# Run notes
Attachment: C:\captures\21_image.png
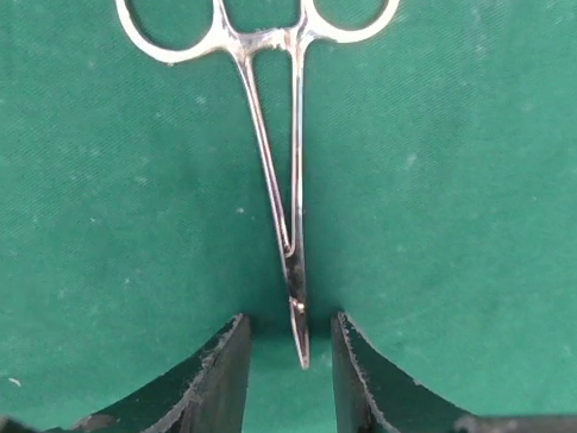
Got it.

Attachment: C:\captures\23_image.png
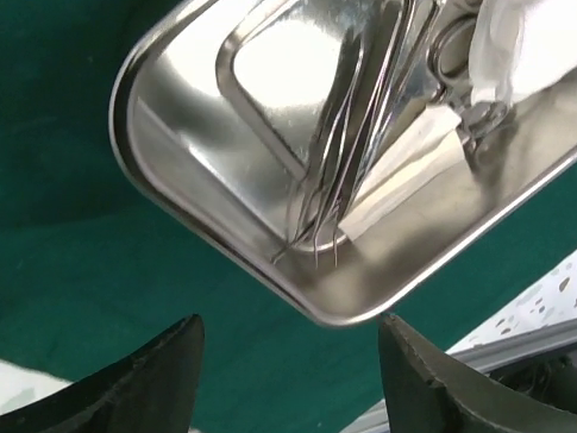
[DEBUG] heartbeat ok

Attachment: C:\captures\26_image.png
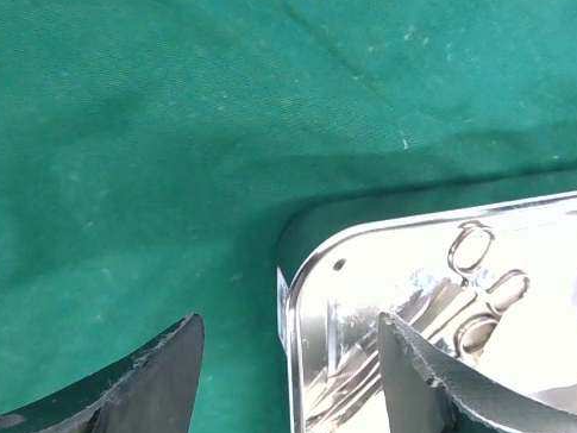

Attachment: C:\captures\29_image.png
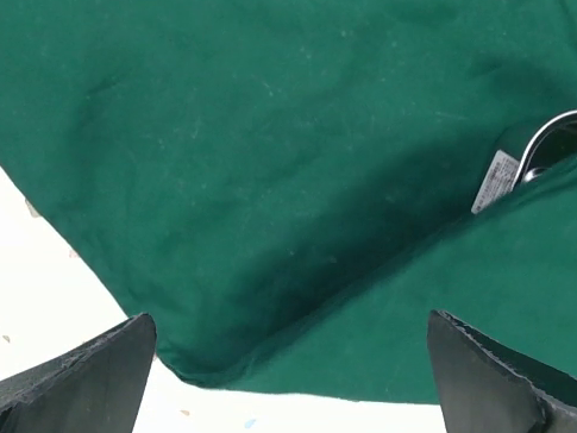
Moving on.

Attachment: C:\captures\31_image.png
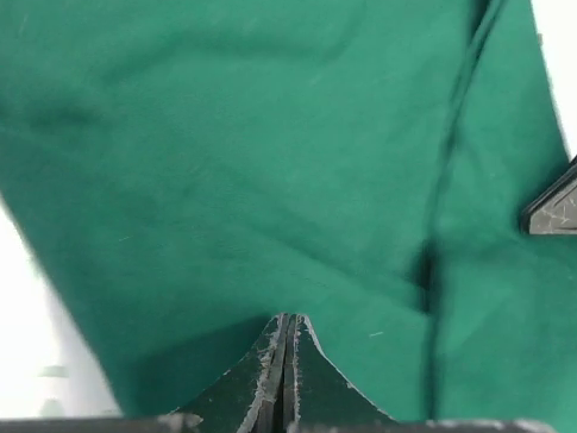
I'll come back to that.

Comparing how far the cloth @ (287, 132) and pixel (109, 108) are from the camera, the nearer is pixel (109, 108).
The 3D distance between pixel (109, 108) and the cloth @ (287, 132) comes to 6.9 cm.
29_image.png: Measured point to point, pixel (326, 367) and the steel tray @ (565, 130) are 18.3 cm apart.
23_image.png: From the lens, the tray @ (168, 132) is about 16.9 cm away.
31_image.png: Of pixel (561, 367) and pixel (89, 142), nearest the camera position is pixel (89, 142).
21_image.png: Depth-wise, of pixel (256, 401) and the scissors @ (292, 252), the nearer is the scissors @ (292, 252).
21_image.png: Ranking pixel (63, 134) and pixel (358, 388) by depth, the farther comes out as pixel (63, 134).
